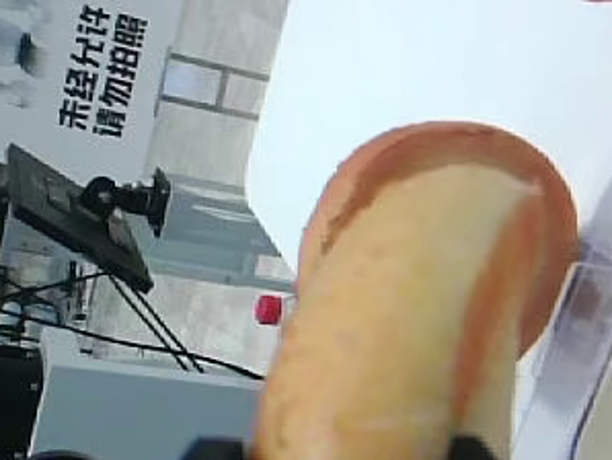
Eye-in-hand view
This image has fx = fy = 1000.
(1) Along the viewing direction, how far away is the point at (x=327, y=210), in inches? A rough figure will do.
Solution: Approximately 12 inches
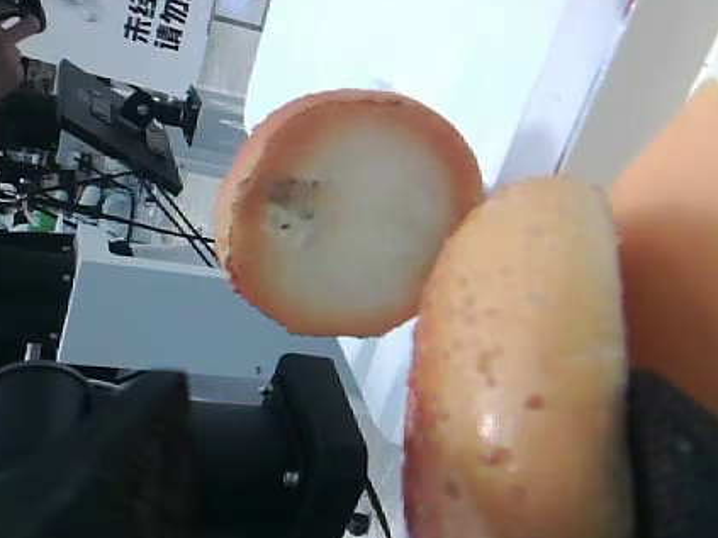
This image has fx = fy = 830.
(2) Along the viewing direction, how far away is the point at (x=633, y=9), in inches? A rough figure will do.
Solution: Approximately 9 inches
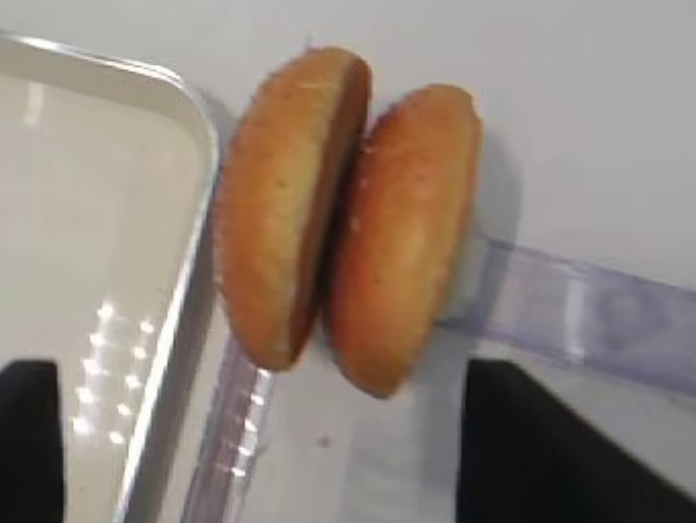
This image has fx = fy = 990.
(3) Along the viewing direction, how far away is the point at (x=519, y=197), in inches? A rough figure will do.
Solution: Approximately 14 inches
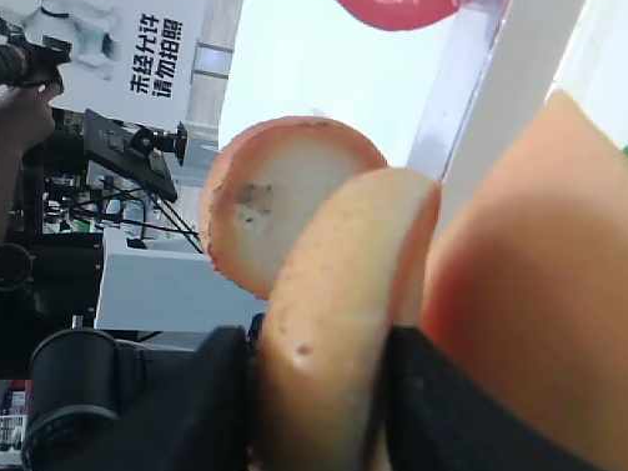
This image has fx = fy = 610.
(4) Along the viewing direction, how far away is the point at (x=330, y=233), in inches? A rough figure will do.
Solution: Approximately 4 inches
